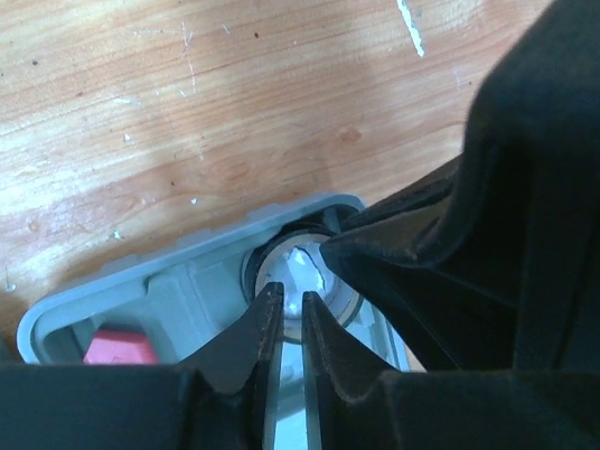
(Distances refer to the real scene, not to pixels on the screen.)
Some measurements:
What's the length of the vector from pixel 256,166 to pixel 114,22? 6.5 centimeters.
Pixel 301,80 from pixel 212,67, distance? 3.2 centimeters.
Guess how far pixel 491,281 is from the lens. 6.4 centimeters.
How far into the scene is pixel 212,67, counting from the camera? 15.0 centimeters.
